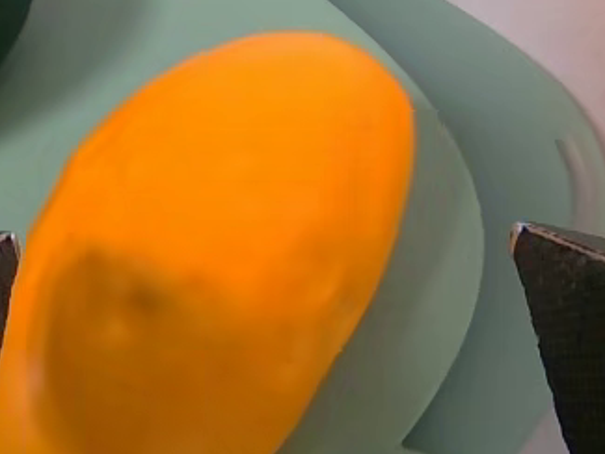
Question: I need the depth offset of the surface at x=587, y=80 relative to the surface at x=276, y=229, please. No need to be exact.
Answer: 65 millimeters

Question: I need the depth offset of the surface at x=449, y=443 relative to the surface at x=242, y=224, please. No need to be exact.
Answer: 34 millimeters

Question: distance from camera to the surface at x=213, y=155? No need to be exact.
Answer: 121 millimeters

Question: What's the distance to the surface at x=215, y=395 from the camera position? No need to be exact.
Answer: 109 millimeters

Question: How far away from the viewer does the surface at x=319, y=307 sit? No need to be exact.
Answer: 115 millimeters

Question: In three-dimensional space, how far apart are the surface at x=449, y=443 and the surface at x=215, y=395? No need to be exact.
Answer: 58 millimeters

Question: Estimate, in the real 3D scene, the distance from the surface at x=276, y=229 to the surface at x=587, y=80. No need to be exact.
Answer: 101 millimeters

